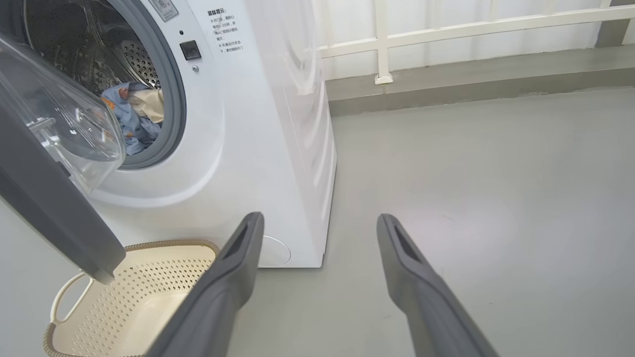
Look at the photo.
> The white railing at column 463, row 23 is it farther from camera than point column 411, row 196?
yes
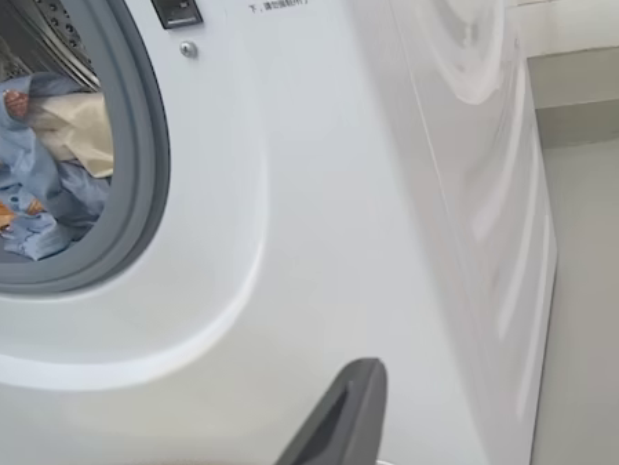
> Point column 530, row 312 is it farther from camera than point column 374, row 72?
yes
